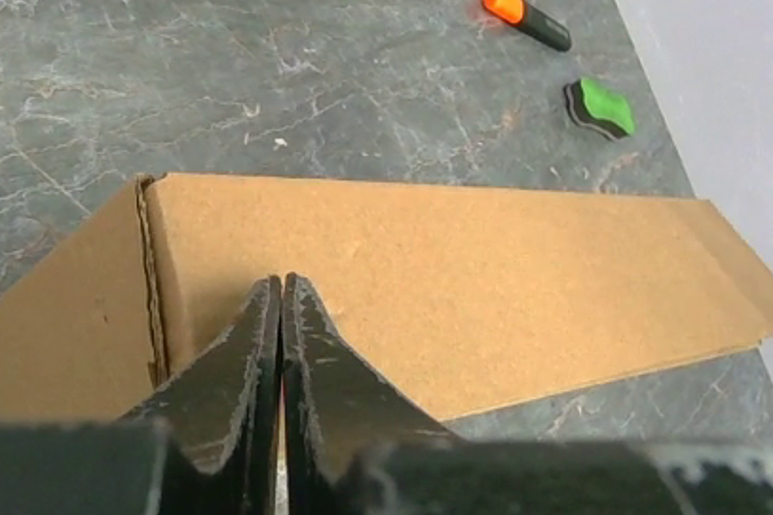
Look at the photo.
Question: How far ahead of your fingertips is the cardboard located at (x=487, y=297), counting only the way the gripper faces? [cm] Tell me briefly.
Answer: The gripper's remaining advance to be level with the cardboard located at (x=487, y=297) is 2.1 centimeters.

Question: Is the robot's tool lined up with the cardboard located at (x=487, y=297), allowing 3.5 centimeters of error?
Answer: no

